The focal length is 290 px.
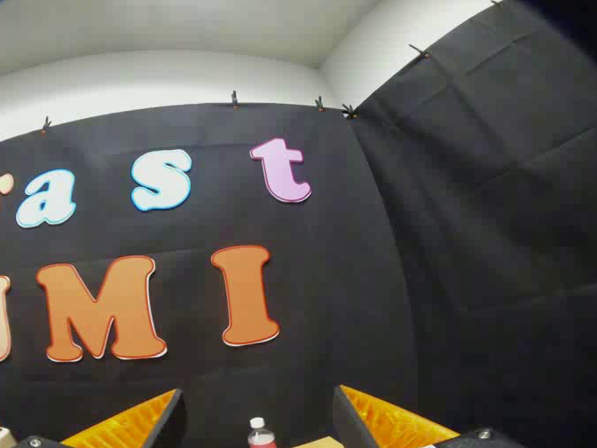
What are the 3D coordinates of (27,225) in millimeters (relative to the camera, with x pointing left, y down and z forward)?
(781, -43, 577)

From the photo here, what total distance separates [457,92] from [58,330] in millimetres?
1468

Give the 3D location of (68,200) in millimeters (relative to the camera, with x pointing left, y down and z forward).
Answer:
(662, -117, 663)

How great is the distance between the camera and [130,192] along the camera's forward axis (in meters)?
0.74

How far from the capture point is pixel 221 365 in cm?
62.4

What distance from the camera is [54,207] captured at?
0.64 metres

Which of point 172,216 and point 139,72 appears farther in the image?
point 139,72

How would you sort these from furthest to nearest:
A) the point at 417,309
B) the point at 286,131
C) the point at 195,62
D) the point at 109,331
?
the point at 195,62 > the point at 286,131 > the point at 417,309 > the point at 109,331

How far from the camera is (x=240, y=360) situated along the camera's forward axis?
0.65 metres

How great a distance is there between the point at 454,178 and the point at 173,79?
1.47 m

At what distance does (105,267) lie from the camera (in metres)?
0.62

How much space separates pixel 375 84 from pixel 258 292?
1.48 m

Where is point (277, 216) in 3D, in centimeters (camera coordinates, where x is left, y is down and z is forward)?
(6.2, -2.8, 86.9)

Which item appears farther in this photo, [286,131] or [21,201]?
[286,131]

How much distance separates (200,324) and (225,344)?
0.288 ft

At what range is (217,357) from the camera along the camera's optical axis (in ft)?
2.07

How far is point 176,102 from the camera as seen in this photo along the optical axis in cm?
124.9

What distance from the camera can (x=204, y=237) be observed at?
0.76 metres

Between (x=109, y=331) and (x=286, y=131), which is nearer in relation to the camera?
(x=109, y=331)

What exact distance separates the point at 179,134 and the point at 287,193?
1.435 ft

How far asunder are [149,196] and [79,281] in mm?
339

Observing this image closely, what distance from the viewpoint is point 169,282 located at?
667 mm

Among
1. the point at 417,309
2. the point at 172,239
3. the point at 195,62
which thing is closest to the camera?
the point at 172,239
